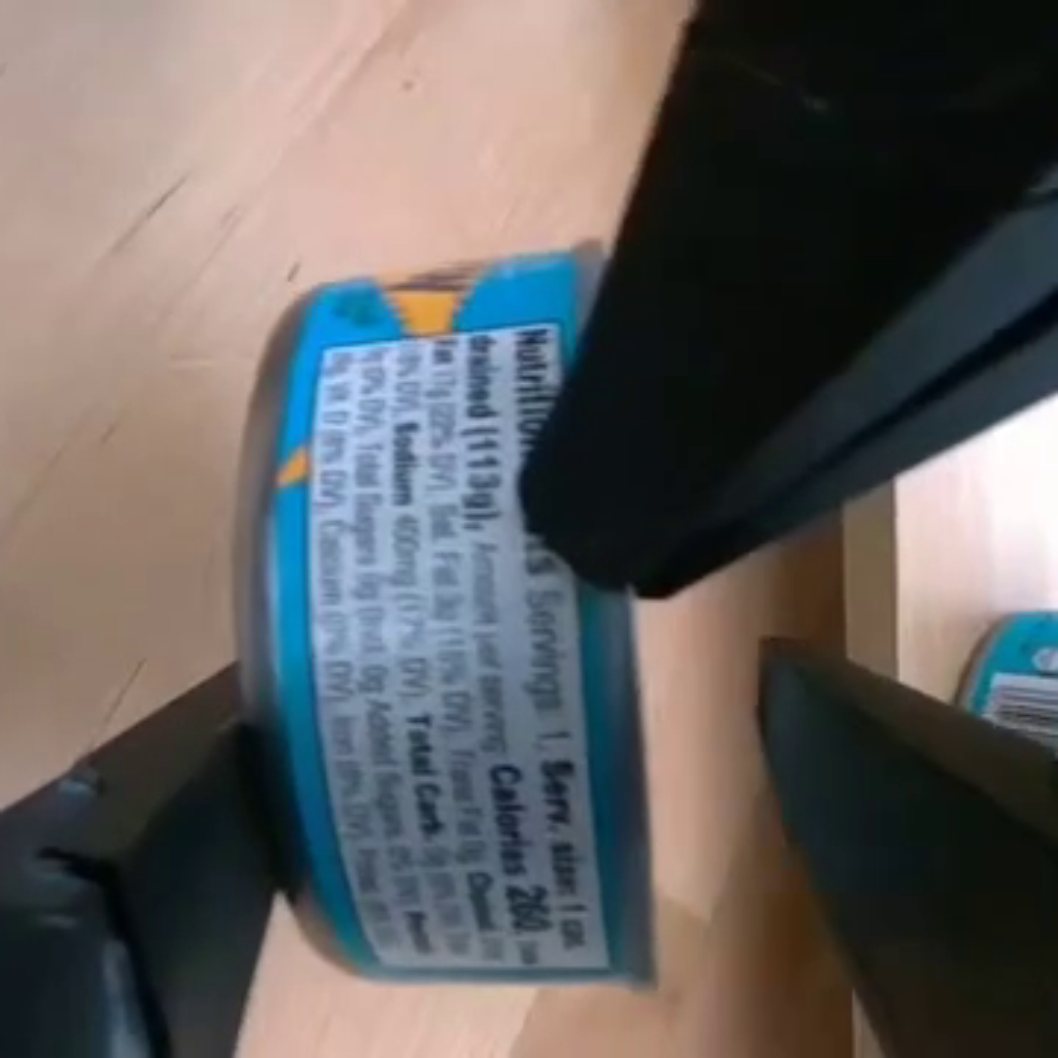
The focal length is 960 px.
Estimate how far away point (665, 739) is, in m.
0.225
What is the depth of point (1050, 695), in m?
0.201
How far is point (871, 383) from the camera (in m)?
0.061
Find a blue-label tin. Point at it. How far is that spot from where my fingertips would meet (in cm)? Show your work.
Where the fingertips would meet: pixel (513, 691), depth ≈ 10.9 cm
Blue-label tin: pixel (439, 659), depth ≈ 7.9 cm
Forward = object depth - fingertip depth = 7.9 - 10.9 = -3.0 cm
Right of the fingertips ≈ -0.9 cm
Down from the fingertips ≈ -0.8 cm
Total distance = √(forward² + right² + down²) = √((-3.0)² + (-0.9)² + (-0.8)²) = 3.2 cm
